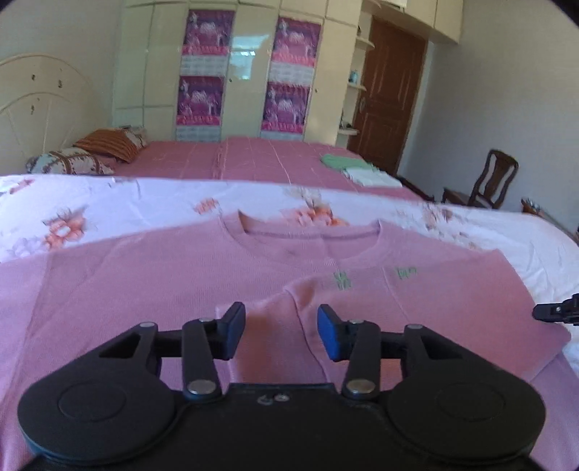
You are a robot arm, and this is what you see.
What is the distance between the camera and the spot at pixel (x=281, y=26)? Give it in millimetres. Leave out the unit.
1667
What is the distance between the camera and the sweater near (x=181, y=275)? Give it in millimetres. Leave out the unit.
194
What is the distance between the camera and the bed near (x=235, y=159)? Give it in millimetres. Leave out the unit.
1274
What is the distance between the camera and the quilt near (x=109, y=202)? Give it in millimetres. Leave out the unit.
270
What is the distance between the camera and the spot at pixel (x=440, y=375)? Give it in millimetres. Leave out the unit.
59
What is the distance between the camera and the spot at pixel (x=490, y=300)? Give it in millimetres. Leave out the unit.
222
